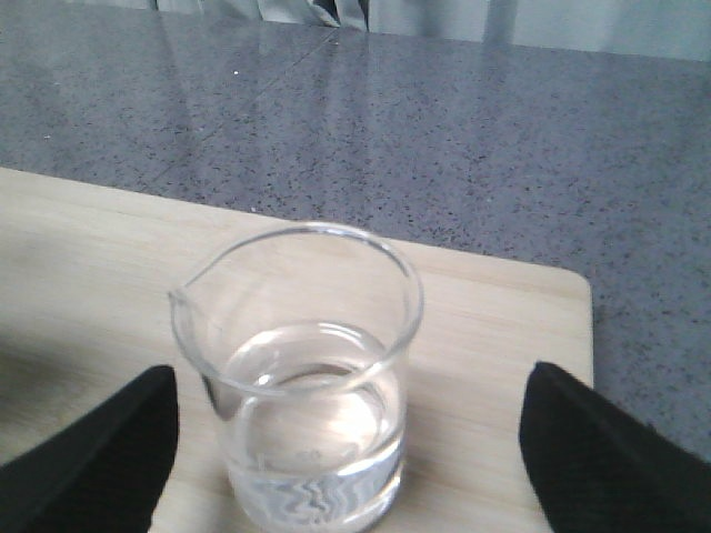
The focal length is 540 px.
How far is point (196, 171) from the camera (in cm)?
30.8
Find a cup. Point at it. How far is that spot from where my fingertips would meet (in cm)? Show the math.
Where the fingertips would meet: at (362, 402), depth ~ 11.7 cm
Cup: at (294, 324), depth ~ 13.8 cm
Forward = object depth - fingertip depth = 13.8 - 11.7 = 2.1 cm
Right of the fingertips ~ -1.7 cm
Down from the fingertips ~ -1.4 cm
Total distance = sqrt(forward**2 + right**2 + down**2) = sqrt(2.1**2 + (-1.7)**2 + (-1.4)**2) = 3.0 cm
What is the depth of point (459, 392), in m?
0.162
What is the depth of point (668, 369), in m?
0.193
